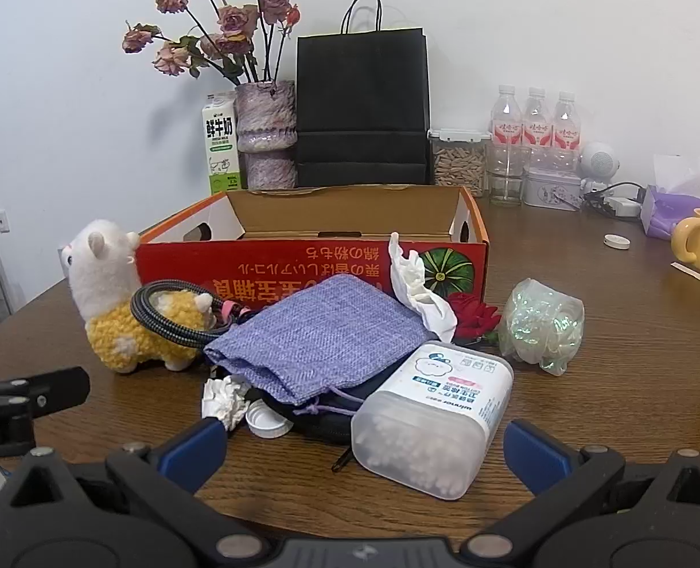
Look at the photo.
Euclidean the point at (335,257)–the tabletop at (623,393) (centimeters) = 24.7
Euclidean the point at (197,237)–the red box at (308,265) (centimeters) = 20.5
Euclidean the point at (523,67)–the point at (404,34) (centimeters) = 26.0
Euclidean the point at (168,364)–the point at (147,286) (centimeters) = 6.1
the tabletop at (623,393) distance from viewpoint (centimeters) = 25.3
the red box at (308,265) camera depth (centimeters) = 35.4
